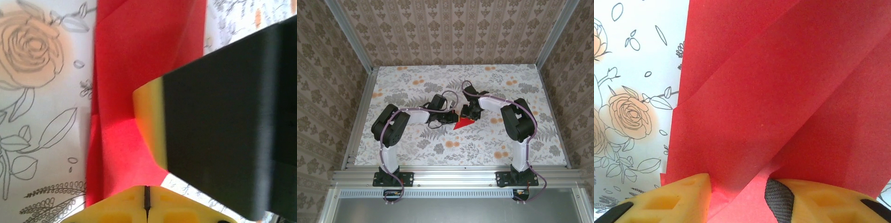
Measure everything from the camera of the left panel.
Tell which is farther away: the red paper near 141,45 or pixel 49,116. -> The red paper near 141,45
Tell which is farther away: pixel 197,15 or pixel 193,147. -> Pixel 197,15
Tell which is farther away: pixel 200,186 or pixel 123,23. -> Pixel 123,23
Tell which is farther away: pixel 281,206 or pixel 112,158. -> Pixel 112,158
